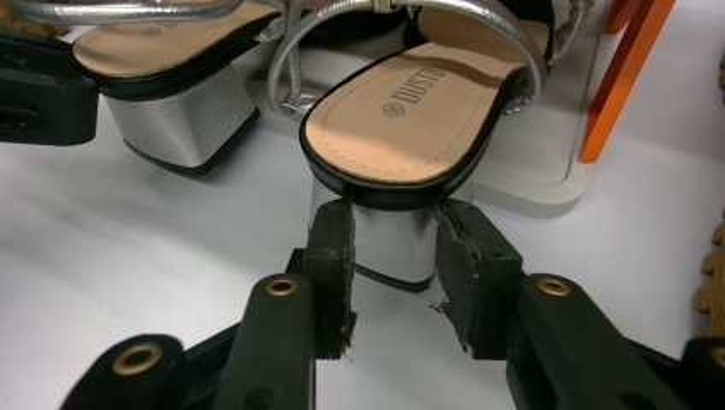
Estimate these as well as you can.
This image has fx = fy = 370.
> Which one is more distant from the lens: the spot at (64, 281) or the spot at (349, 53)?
spot at (349, 53)
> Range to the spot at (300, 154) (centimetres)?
19.5
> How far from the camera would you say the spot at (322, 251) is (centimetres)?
7.0
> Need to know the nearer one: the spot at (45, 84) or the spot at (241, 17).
spot at (45, 84)
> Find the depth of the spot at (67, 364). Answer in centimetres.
14.2
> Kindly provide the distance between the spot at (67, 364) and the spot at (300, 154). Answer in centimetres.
13.1
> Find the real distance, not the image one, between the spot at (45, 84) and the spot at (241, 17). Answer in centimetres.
7.8
